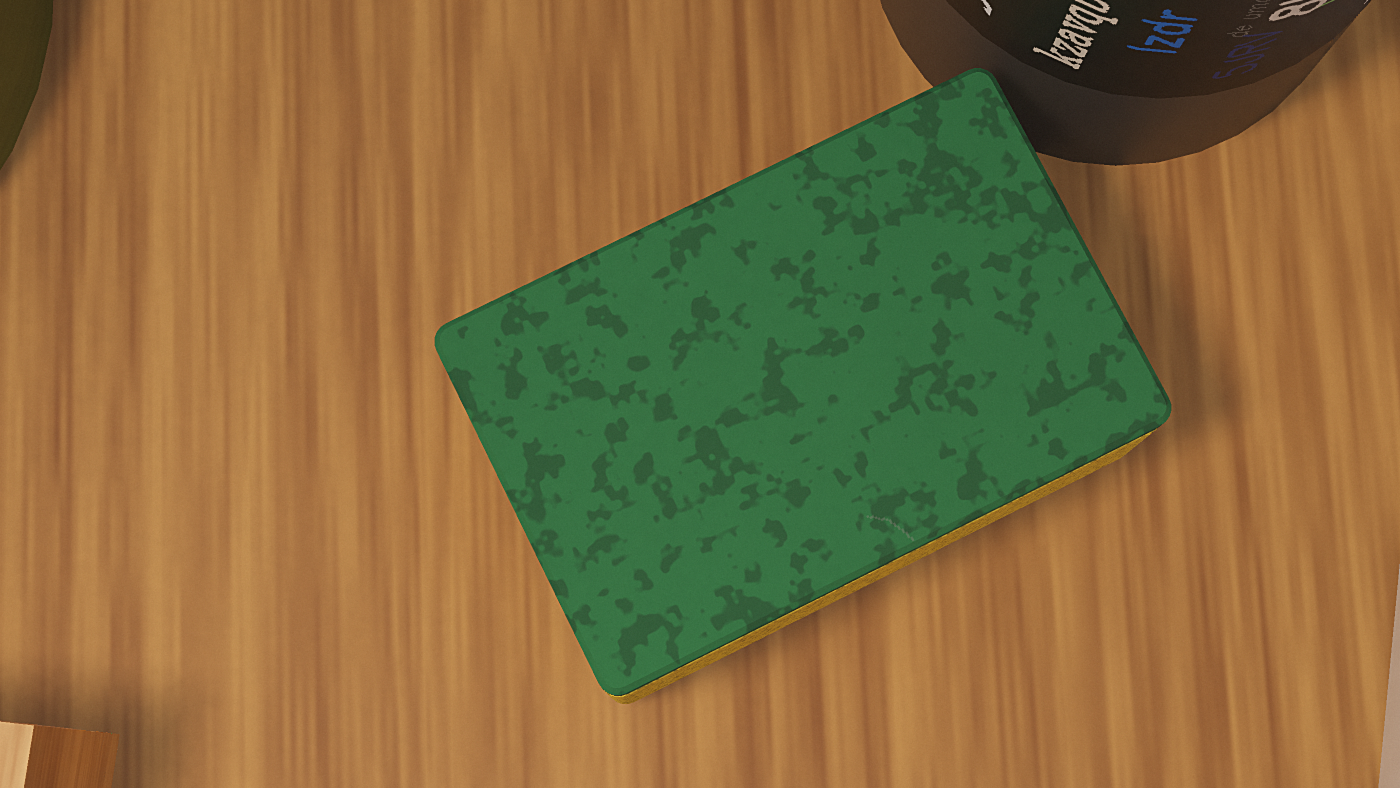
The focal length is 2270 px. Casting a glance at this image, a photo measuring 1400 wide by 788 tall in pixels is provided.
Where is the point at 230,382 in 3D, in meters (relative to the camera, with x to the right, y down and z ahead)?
(-0.082, -0.002, 0.398)

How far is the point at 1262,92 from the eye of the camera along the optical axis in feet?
1.237

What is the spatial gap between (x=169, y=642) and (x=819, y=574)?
0.117 metres

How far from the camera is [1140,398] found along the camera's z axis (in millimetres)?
357

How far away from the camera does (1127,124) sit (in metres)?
0.380

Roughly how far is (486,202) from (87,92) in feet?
0.245

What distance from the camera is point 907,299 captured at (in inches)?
14.19

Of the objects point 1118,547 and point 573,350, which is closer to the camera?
point 573,350

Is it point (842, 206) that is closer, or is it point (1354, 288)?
point (842, 206)

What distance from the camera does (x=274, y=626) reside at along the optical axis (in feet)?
1.282

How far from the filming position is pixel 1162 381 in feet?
1.305

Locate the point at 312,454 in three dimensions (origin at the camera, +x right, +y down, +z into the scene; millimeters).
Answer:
(-68, 11, 396)

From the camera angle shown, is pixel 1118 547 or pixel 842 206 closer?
pixel 842 206

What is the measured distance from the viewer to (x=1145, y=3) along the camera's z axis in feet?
1.066

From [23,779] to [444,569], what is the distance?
0.083m

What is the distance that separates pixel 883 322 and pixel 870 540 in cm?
3.5

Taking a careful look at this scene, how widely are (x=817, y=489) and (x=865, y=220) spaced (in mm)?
44

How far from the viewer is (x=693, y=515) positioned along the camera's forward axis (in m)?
0.355

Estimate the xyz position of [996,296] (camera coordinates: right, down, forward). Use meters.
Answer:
(0.047, -0.015, 0.360)

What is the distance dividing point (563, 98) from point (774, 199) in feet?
0.200

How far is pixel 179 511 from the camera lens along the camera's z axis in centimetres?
39.4
